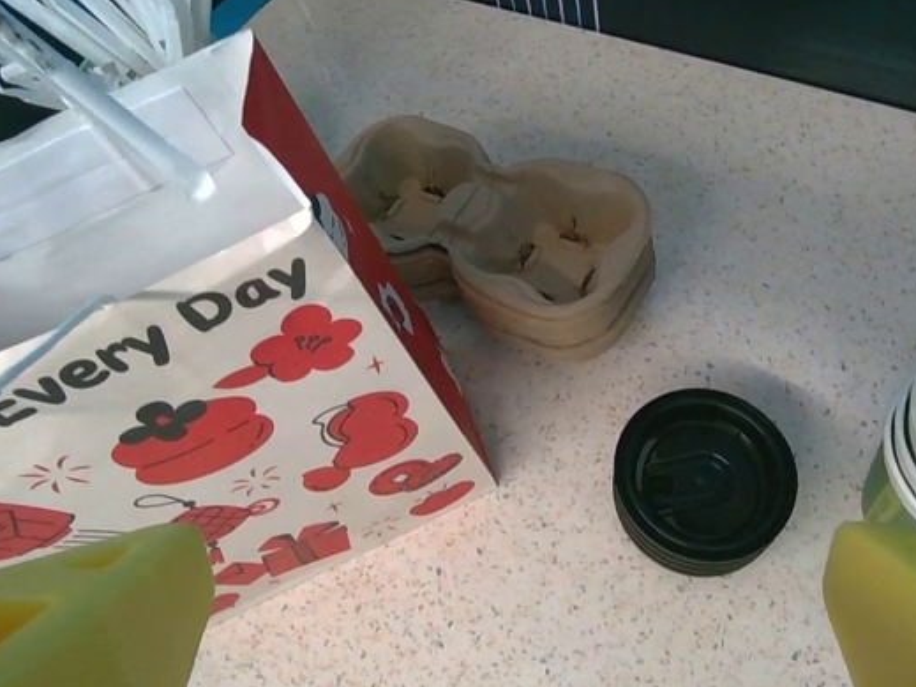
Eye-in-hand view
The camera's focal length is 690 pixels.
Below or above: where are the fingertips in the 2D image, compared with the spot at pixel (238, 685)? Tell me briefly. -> In the 2D image, the fingertips are above the spot at pixel (238, 685).
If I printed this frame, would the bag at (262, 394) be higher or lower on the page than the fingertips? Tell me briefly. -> In the frame, the bag at (262, 394) appears higher than the fingertips.
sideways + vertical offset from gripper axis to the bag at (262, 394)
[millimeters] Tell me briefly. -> It's 95mm left and 77mm down in the gripper's frame.
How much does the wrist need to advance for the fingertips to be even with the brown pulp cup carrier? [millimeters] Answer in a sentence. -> Along where the gripper points, the separation between its tips and the brown pulp cup carrier is 345mm.
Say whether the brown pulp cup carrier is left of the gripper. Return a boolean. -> false
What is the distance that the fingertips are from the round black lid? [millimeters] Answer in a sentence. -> From the fingertips, the distance to the round black lid comes to 295mm.
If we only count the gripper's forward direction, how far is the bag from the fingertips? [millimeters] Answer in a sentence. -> Measured along the approach axis, the fingertips are short of the bag by 152mm.
